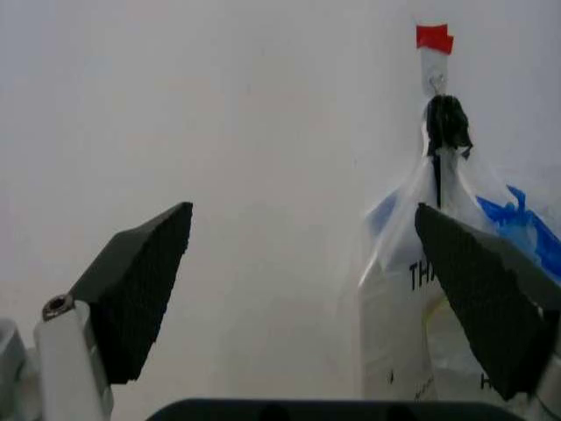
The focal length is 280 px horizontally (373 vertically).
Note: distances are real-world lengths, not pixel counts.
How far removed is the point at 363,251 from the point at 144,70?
372 mm

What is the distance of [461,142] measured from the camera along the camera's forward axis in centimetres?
41.1

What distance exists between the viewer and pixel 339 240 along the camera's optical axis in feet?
1.422

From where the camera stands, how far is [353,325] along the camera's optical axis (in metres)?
0.446

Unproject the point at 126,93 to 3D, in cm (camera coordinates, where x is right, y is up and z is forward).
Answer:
(-21.1, 12.3, 38.7)

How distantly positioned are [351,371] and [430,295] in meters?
0.150

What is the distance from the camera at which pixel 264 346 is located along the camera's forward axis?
1.422 feet

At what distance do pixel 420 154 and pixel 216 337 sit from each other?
14.70 inches

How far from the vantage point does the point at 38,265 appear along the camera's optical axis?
39.2cm

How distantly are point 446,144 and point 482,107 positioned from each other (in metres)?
0.092

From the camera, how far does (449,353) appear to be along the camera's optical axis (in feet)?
1.357

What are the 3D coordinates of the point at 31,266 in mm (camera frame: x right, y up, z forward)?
(-346, -55, 392)

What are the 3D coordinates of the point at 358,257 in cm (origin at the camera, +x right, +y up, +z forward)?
(12.2, -5.1, 43.8)

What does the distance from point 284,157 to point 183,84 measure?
0.526 feet

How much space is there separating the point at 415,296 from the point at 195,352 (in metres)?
0.330

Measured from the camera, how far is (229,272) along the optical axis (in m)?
0.420

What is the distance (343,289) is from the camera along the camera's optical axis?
0.440 meters

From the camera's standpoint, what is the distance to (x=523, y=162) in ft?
1.491
